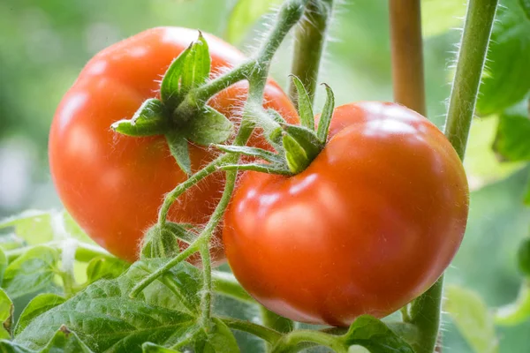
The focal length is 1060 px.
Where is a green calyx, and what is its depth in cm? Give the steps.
Position in the image: (181, 108)
Edges: (170, 152), (204, 39)
Size in pixels = sqrt((204 - 170)^2 + (152 - 39)^2) = 118 px
Actual size ≈ 3.8 cm
Depth = focal length * actual size / size in pixels = 1060 * 3.8 / 118 = 34.1 cm
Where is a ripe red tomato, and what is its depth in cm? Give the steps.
Position in the image: (135, 163)
Edges: (86, 230), (195, 31)
Size in pixels = sqrt((195 - 86)^2 + (230 - 31)^2) = 227 px
Actual size ≈ 7.5 cm
Depth = focal length * actual size / size in pixels = 1060 * 7.5 / 227 = 35.0 cm
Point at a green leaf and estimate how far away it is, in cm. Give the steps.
Position in the image: (251, 152)
Edges: (215, 145), (281, 159)
Size in pixels = sqrt((281 - 215)^2 + (159 - 145)^2) = 67 px
Actual size ≈ 2.0 cm
Depth = focal length * actual size / size in pixels = 1060 * 2.0 / 67 = 31.6 cm
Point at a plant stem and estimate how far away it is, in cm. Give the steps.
Position in the image: (187, 186)
Edges: (158, 214), (225, 154)
Size in pixels = sqrt((225 - 158)^2 + (214 - 154)^2) = 90 px
Actual size ≈ 2.7 cm
Depth = focal length * actual size / size in pixels = 1060 * 2.7 / 90 = 31.8 cm
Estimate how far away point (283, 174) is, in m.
0.315
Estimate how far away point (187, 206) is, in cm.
34.5
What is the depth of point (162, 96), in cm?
33.9
